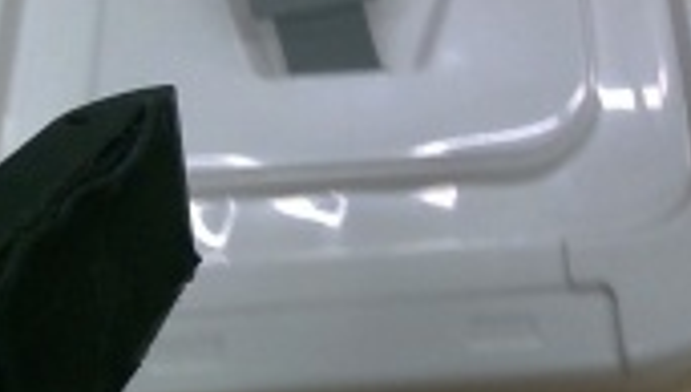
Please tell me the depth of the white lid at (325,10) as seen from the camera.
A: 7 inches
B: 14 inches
A
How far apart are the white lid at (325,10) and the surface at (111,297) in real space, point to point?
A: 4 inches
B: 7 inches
A
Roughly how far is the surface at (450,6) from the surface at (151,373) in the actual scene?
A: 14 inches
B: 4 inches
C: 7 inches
B
